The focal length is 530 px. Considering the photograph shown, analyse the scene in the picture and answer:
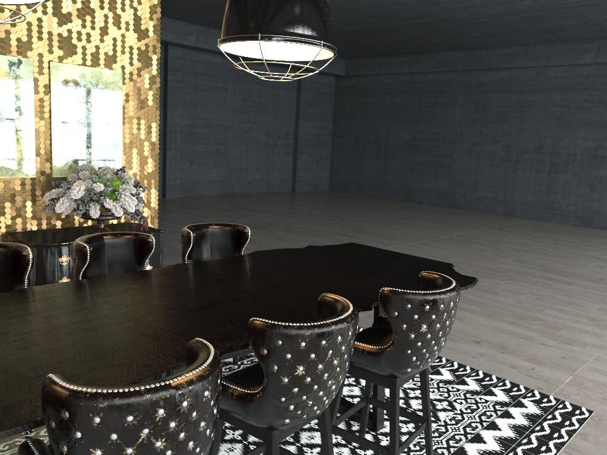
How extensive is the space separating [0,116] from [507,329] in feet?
16.8

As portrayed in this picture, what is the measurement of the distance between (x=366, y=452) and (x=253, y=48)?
93.2 inches

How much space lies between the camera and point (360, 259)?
3.67 m

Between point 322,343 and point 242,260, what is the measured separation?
5.53 ft

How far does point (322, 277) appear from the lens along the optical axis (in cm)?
314

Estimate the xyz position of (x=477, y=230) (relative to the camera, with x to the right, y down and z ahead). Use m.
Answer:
(3.70, 0.18, 11.19)

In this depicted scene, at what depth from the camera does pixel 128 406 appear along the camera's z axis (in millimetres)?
1286

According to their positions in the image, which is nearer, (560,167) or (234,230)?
(234,230)

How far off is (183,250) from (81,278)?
0.72 metres

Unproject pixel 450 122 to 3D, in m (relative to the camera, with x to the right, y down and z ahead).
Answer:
(4.15, -2.83, 14.89)

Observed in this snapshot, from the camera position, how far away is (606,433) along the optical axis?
10.9 feet

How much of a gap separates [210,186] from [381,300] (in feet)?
41.4

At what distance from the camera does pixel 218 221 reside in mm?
10527

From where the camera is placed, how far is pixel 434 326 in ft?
7.73

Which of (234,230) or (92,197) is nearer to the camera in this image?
(234,230)

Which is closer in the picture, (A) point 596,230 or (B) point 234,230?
(B) point 234,230

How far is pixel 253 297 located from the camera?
2.68m

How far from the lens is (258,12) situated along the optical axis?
2.44 metres

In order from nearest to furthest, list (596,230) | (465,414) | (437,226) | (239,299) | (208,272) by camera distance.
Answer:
(239,299) < (208,272) < (465,414) < (437,226) < (596,230)

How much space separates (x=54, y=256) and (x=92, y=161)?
4.00 ft

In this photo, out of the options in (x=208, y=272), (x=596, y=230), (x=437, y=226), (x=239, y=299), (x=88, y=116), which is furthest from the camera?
(x=596, y=230)

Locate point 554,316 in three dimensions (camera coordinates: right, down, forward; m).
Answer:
(2.69, 1.01, 5.64)

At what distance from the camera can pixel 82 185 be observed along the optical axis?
473 cm
